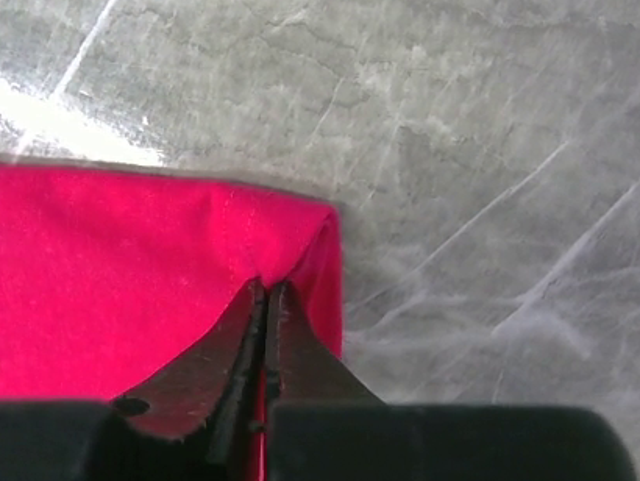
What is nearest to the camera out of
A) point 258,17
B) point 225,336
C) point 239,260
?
point 225,336

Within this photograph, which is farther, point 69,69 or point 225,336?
point 69,69

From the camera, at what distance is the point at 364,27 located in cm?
12.8

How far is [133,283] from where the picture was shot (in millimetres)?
159

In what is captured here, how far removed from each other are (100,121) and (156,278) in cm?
4.2

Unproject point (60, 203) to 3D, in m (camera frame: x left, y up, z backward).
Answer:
(0.066, 0.009, -0.151)

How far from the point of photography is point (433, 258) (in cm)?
14.7

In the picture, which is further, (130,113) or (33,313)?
(33,313)

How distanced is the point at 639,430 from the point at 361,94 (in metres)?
0.109

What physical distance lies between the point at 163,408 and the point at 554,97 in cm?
10.1

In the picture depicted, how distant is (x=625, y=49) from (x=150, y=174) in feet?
0.351

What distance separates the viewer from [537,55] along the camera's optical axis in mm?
126

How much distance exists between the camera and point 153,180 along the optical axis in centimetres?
14.6

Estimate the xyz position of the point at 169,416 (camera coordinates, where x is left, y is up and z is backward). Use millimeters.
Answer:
(18, -20, -71)

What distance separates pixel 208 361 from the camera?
0.308 feet

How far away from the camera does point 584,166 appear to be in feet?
0.440

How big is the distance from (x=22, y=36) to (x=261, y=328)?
89 millimetres

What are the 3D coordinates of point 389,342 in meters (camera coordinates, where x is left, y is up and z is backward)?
(-0.017, -0.026, -0.157)

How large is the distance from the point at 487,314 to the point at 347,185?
0.047 m

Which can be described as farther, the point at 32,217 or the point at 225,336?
the point at 32,217

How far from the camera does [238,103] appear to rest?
13.7cm

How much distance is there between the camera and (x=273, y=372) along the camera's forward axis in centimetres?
9.0

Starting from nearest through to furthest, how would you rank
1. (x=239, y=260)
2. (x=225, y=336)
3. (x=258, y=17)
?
(x=225, y=336) → (x=258, y=17) → (x=239, y=260)
